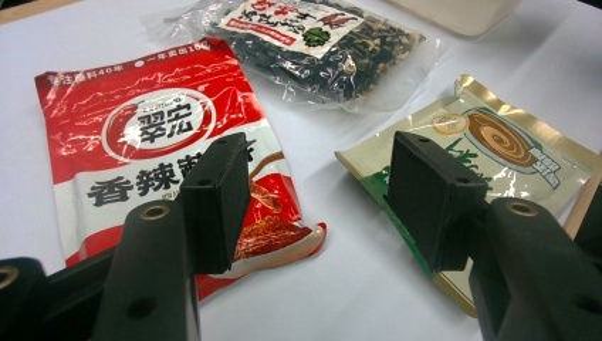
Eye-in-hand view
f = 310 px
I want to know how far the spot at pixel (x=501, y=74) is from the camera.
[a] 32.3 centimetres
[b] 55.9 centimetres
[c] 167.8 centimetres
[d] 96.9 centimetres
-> [a]
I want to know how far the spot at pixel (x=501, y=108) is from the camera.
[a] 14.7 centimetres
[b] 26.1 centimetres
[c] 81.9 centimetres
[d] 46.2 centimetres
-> [b]
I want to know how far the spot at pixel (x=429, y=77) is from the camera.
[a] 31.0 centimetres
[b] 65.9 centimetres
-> [a]
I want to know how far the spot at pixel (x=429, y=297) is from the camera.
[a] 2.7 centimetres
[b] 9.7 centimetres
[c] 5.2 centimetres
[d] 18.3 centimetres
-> [d]
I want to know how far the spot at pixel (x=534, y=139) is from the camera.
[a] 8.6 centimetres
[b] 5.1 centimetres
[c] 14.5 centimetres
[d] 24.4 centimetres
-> [d]
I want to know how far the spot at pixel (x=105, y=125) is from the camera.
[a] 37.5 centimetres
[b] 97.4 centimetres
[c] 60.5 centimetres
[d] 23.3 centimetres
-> [d]
